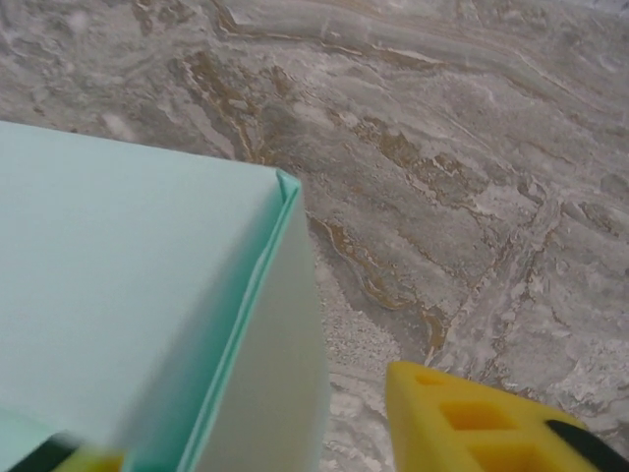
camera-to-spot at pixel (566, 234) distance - 31.7 cm
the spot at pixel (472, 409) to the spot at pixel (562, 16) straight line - 45.7 cm
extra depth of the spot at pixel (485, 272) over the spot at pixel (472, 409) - 22.9 cm
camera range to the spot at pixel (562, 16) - 38.2 cm
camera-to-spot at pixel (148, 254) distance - 8.2 cm
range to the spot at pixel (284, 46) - 34.2 cm
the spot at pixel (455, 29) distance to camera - 36.5 cm
